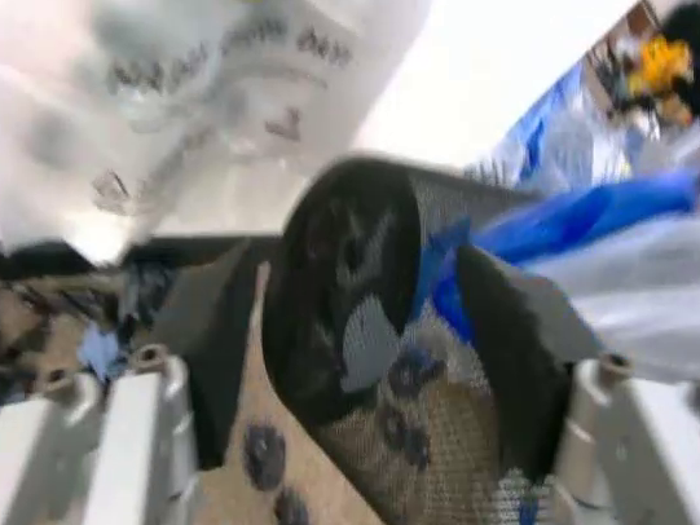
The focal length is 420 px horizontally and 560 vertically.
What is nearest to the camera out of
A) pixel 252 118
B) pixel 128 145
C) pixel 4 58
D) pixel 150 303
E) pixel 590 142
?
pixel 4 58

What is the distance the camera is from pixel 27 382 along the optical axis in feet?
1.215

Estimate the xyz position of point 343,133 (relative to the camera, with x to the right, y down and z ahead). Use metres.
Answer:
(-0.007, -0.097, 0.425)

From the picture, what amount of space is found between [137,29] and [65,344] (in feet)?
1.021

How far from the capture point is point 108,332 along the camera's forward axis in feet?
1.395

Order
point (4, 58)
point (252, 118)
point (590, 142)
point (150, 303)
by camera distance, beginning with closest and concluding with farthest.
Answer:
1. point (4, 58)
2. point (252, 118)
3. point (150, 303)
4. point (590, 142)

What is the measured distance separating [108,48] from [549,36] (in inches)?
18.59

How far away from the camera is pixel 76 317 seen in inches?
16.44

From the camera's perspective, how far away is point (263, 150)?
15.83 inches

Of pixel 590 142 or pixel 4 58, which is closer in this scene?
pixel 4 58

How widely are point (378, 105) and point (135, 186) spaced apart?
27.0 centimetres

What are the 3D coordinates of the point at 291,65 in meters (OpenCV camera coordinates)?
(-0.048, -0.121, 0.342)

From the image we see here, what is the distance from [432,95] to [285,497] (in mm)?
394

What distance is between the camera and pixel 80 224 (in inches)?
10.11

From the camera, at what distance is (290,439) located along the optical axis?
53.3 centimetres

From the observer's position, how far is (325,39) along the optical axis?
0.336 meters

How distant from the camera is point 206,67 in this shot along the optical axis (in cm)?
25.6

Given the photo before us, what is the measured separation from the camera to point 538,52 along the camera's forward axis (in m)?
0.514

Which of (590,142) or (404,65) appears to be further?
(590,142)

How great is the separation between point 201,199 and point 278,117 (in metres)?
0.117

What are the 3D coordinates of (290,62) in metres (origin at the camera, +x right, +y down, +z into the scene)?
(-0.048, -0.121, 0.338)

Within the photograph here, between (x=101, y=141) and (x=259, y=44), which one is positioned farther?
(x=259, y=44)

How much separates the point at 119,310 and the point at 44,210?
22.0 cm
